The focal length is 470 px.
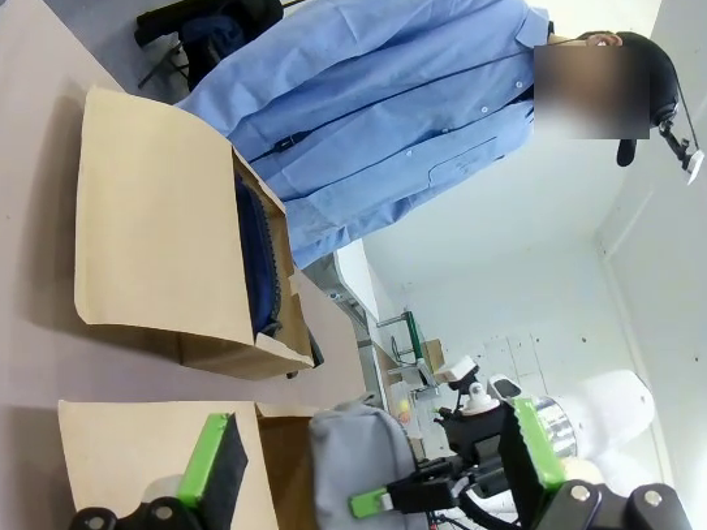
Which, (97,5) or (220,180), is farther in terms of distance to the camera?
(97,5)

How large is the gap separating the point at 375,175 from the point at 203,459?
27.79 inches

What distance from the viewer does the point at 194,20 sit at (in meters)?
1.79

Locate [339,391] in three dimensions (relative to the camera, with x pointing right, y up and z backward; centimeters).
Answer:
(-3.1, -26.9, -98.6)

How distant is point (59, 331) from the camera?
0.30 m

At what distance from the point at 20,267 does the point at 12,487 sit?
14.8cm

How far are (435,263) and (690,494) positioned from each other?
10.303ft

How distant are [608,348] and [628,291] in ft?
1.89

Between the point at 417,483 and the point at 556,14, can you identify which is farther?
the point at 556,14

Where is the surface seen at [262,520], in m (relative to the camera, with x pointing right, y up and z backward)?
(-0.077, -0.210, -0.348)

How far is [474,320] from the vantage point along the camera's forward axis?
4.15 m

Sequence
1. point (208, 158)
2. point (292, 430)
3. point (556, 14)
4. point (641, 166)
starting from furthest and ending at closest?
point (641, 166) > point (556, 14) > point (292, 430) > point (208, 158)

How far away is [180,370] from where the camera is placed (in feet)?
1.45

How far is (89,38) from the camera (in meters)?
1.43

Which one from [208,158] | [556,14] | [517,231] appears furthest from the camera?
[517,231]

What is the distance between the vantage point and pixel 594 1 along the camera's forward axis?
2501 millimetres

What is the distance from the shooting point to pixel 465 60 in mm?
669

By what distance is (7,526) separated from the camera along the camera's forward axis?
0.632ft

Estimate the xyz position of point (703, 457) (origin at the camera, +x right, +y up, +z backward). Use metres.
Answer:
(2.699, -1.456, -2.708)

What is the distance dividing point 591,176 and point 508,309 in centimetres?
141.0

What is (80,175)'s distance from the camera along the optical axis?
313 mm

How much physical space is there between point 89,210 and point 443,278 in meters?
4.25

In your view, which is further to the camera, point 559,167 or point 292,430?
point 559,167
